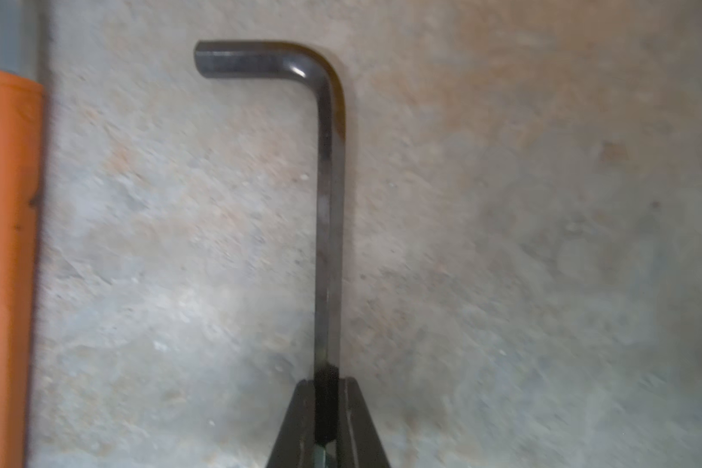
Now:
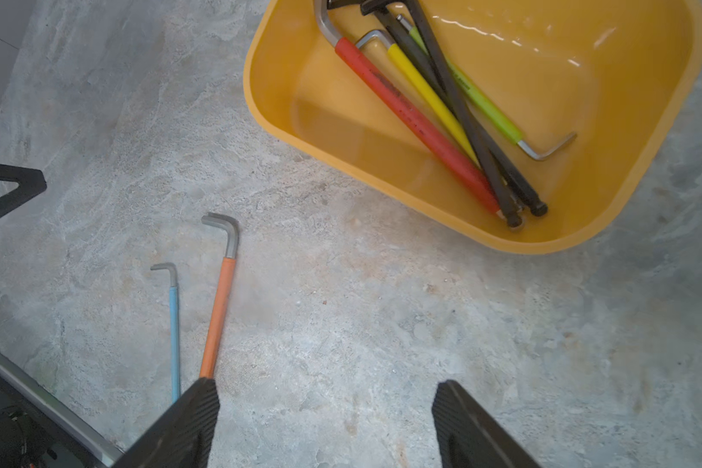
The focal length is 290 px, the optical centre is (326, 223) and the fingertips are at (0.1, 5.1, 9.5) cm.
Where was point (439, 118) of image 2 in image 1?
out of view
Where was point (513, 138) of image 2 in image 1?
out of view
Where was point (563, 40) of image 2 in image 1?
out of view
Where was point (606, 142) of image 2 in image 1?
out of view
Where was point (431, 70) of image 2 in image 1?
out of view
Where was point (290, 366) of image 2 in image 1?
[249, 367]
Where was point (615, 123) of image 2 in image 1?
out of view
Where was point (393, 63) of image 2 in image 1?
out of view
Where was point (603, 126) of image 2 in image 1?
out of view
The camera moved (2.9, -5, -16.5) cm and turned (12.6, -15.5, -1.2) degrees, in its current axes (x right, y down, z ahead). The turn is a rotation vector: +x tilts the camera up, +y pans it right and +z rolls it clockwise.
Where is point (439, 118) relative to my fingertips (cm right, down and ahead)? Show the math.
In image 1: out of view, so can't triangulate
Depth ≈ 23.5 cm
Right of the camera ≈ 9.2 cm
Down from the camera ≈ -7.9 cm
From the fingertips = (right, down, depth) - fingertips = (9.2, -7.9, 23.5) - (0.1, 5.1, 9.5) = (9.1, -13.0, 14.0) cm
Between the fingers? no
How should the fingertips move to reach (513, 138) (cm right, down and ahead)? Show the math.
In image 1: out of view, so can't triangulate
Depth ≈ 21.7 cm
Right of the camera ≈ 14.0 cm
Down from the camera ≈ -6.0 cm
From the fingertips = (right, down, depth) - fingertips = (14.0, -6.0, 21.7) - (0.1, 5.1, 9.5) = (13.9, -11.1, 12.2) cm
Between the fingers? no
